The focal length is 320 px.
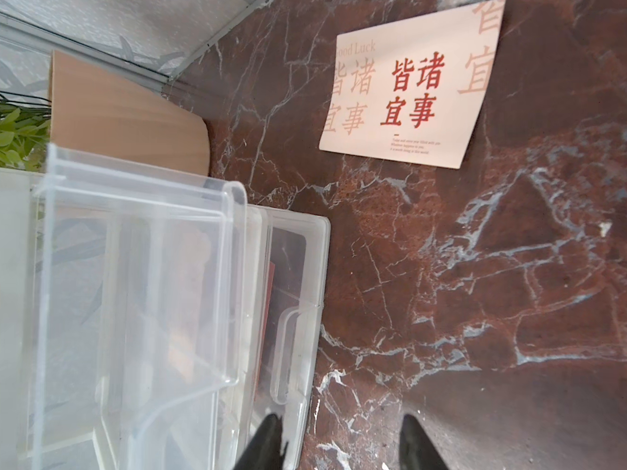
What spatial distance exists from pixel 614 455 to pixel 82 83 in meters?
0.549

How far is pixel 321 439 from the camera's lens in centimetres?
28.4

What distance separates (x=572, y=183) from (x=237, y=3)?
1.630 feet

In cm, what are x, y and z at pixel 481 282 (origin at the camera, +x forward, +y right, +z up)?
(18.5, 10.3, -2.7)

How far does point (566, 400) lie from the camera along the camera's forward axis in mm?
150

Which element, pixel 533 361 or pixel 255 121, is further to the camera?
pixel 255 121

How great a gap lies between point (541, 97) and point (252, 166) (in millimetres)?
313

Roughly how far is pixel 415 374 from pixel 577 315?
10.6 cm

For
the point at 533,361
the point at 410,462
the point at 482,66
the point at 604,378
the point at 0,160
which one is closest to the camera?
the point at 410,462

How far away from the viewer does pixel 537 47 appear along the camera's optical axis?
6.69 inches

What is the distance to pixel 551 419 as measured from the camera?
0.504 ft

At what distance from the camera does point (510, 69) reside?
0.181 meters

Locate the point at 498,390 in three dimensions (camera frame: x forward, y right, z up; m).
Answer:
(0.174, 0.108, -0.084)

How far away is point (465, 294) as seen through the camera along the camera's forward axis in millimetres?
192

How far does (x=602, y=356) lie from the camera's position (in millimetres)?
140

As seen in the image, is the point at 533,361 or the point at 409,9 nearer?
the point at 533,361

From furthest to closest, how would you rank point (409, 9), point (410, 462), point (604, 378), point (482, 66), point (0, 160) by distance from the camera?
point (0, 160) → point (409, 9) → point (482, 66) → point (604, 378) → point (410, 462)

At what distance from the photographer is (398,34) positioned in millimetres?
237

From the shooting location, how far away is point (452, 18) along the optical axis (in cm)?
20.5

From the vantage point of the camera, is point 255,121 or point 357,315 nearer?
point 357,315

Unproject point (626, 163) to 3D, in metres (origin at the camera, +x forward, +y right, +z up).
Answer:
(0.139, 0.147, 0.031)

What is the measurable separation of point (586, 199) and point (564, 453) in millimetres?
121

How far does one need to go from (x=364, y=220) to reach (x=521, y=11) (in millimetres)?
157
